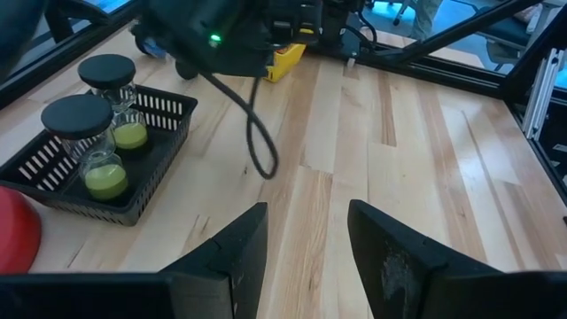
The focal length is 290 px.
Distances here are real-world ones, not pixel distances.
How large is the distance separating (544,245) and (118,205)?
0.472m

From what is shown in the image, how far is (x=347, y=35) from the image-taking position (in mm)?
561

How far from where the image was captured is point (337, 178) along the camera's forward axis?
0.350 metres

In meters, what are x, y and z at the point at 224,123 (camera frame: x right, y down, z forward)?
(-0.081, -0.052, 0.382)

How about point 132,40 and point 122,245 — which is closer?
point 122,245

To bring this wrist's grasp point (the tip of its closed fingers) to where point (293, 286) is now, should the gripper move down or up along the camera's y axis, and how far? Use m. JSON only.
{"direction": "down", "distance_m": 0.092}

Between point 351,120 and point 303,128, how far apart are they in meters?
0.082

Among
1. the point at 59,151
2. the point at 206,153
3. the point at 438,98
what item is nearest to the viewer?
the point at 59,151

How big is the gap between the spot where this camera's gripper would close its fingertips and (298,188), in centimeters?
22.1

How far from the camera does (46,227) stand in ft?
0.839

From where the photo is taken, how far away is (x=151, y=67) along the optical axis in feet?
1.442

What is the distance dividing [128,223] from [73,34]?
37.2 cm

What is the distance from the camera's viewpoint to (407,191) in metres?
0.354

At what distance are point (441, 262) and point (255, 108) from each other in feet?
1.230

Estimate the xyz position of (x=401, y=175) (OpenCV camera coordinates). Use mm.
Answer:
(150, 17, 370)

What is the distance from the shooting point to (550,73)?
0.471m

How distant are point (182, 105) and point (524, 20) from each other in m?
2.457

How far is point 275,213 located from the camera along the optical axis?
30.3 cm

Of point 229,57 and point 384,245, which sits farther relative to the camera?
point 229,57

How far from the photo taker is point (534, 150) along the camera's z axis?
45.5 cm

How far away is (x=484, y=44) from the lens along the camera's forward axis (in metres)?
2.006

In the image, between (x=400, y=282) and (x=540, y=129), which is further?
(x=540, y=129)

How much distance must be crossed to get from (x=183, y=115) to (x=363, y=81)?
33.2 cm

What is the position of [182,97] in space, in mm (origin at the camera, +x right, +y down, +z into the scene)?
(-113, -71, 314)

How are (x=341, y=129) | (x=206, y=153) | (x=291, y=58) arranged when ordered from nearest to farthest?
(x=206, y=153), (x=341, y=129), (x=291, y=58)

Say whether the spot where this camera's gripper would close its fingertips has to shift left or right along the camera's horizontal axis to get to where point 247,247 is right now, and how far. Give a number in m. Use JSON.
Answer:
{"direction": "left", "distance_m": 0.019}

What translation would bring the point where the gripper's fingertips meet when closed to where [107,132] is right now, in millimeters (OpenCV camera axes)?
(-152, -43, 117)
